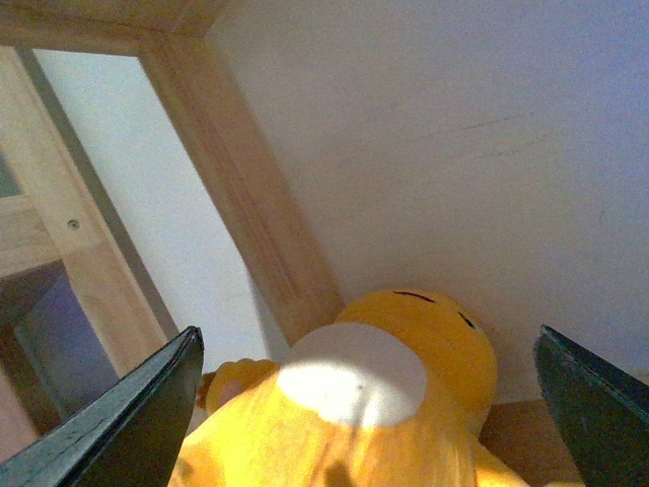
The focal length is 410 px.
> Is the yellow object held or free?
It is free, not held by the gripper.
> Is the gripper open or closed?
The gripper is open.
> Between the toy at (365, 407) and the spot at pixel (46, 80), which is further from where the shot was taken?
It's the spot at pixel (46, 80).
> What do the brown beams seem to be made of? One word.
Wood
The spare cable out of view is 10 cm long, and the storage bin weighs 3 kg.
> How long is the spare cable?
The spare cable is 10 cm long.
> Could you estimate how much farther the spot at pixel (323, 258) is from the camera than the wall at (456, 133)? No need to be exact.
Something like 102 mm.
